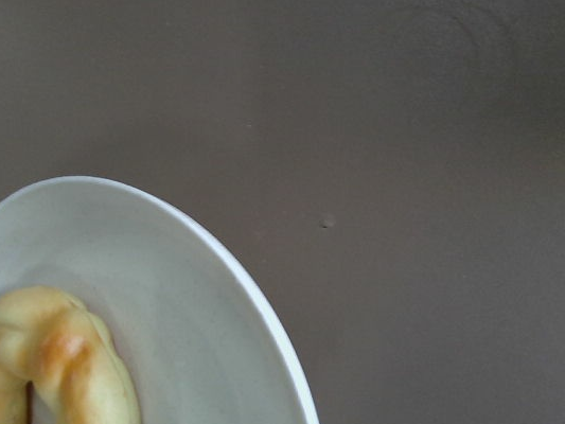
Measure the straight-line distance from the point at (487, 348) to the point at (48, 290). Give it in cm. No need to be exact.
The point at (487, 348) and the point at (48, 290) sit about 18 cm from each other.
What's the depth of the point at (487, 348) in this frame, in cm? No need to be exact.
The point at (487, 348) is at a depth of 20 cm.
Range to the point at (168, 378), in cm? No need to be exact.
The point at (168, 378) has a depth from the camera of 19 cm.
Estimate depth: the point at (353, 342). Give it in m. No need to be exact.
The camera is separated from the point at (353, 342) by 0.21 m.
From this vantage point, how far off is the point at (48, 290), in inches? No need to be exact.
The camera is separated from the point at (48, 290) by 8 in.
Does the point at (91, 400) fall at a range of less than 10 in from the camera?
yes
